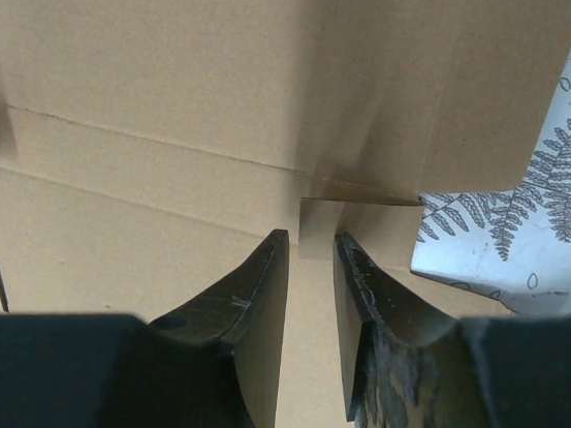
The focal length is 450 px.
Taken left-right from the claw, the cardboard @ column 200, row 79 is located 36mm left.
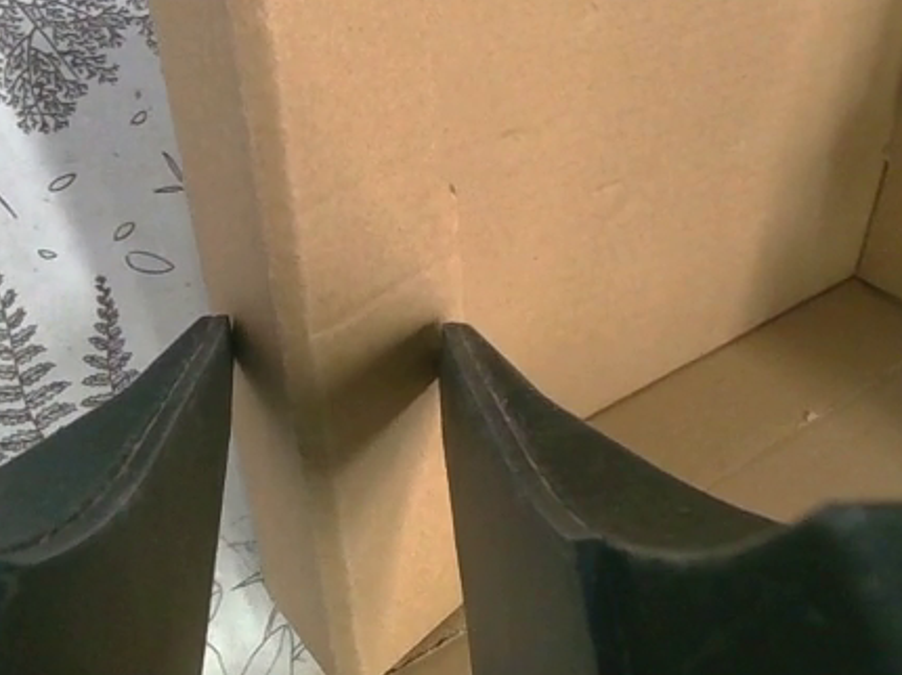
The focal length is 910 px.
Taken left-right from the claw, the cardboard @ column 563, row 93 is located 42mm right.
